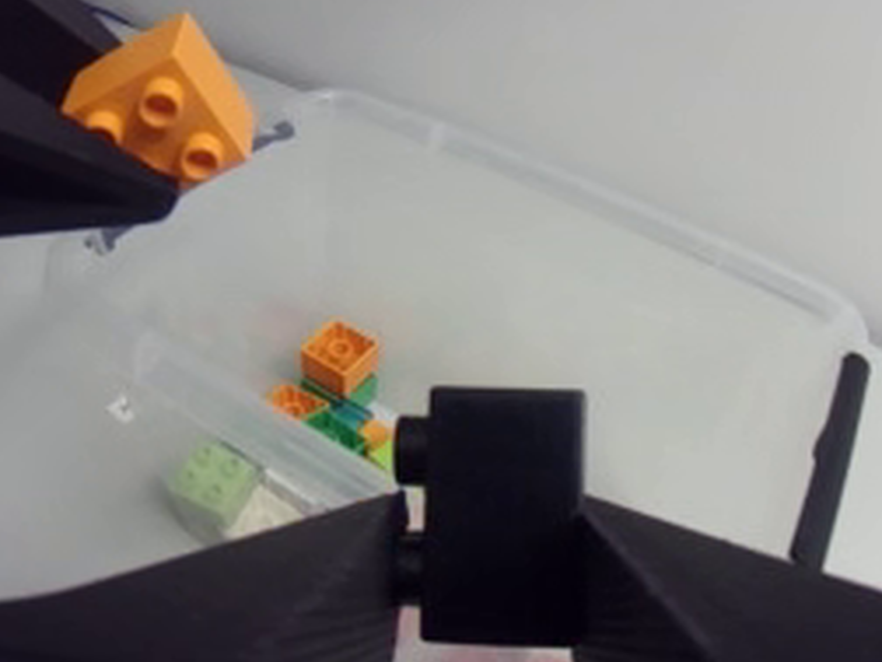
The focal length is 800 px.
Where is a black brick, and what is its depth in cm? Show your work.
Pixel: (498, 502)
Opposite edges: (493, 390), (493, 642)
Size in pixels = 642 − 390 = 252 px
Physical size ≈ 3.3 cm
Distance = focal length × physical size / size in pixels = 800 × 3.3 / 252 = 10.5 cm
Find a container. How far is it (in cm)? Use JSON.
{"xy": [610, 271], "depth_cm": 35.6}
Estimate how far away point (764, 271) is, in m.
0.32
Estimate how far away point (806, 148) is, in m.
0.55
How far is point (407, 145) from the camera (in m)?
0.38
